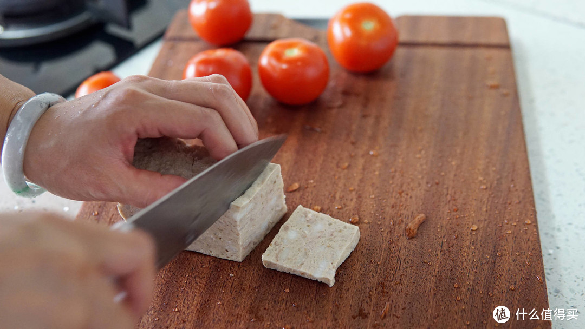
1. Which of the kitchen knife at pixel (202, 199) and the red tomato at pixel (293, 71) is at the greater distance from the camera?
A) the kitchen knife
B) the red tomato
B) the red tomato
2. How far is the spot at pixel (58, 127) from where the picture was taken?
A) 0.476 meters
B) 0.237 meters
A) 0.476 meters
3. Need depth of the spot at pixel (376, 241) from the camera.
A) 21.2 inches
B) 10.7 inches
A) 21.2 inches
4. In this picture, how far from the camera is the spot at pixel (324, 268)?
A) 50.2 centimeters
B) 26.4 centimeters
A) 50.2 centimeters
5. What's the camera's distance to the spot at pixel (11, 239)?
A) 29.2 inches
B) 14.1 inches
B) 14.1 inches
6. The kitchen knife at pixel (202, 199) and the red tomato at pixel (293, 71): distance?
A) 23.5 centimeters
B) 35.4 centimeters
A) 23.5 centimeters
